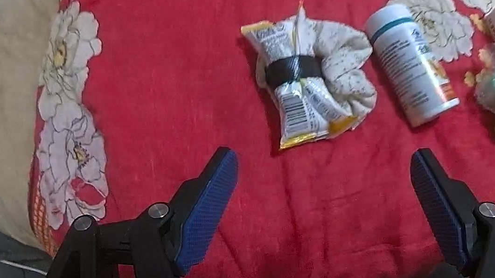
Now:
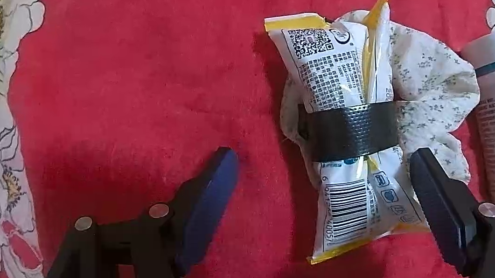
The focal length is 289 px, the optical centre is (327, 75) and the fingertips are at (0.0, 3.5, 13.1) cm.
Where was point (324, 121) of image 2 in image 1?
[275, 67]
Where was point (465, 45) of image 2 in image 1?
[365, 23]
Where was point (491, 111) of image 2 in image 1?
[386, 57]
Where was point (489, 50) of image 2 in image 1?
[377, 21]
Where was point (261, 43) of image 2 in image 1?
[240, 40]
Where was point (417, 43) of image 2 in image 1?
[326, 27]
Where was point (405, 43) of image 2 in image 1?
[320, 28]
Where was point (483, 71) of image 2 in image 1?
[376, 35]
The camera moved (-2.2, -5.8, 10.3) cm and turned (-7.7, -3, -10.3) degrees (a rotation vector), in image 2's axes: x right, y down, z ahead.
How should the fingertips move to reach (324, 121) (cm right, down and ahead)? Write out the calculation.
Same point in image 1: (275, 67)
Lens distortion: small
With the camera's turn undone = (275, 67) rotated by (7.7, 3, 10.3) degrees = (296, 20)
Disparity in y = 20 - 121 = -101 px
Pixels from centre = 20 - 75 = -55 px
Depth = (focal length * move down - pixels from centre * move ahead) / disparity = (289 * (-5.8) - (-55) * 10.3) / (-101) = (-1676.2 - (-566.5)) / (-101) = -1109.7 / (-101) = 11.0 cm
Right of the camera = (x - centre x) * depth / focal length = (324 - 327) * 11.0 / 289 = -0.1 cm
Down from the camera = (y - centre y) * depth / focal length = (121 - 75) * 11.0 / 289 = 1.8 cm
Offset = (right, down, depth) - fingertips = (-0.1, 1.8, 11.0) - (0.0, 3.5, 13.1) = (-0.1, -1.7, -2.1) cm
Between the fingers? no
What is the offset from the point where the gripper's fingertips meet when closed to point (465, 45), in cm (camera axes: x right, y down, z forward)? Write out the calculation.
Same point in image 1: (365, 23)
Lens distortion: too large to triangulate
Depth by eye ≈ 16.0 cm
Right of the camera ≈ 8.4 cm
Down from the camera ≈ -1.8 cm
Offset = (right, down, depth) - fingertips = (8.4, -1.8, 16.0) - (0.0, 3.5, 13.1) = (8.4, -5.3, 2.9) cm
Between the fingers? no
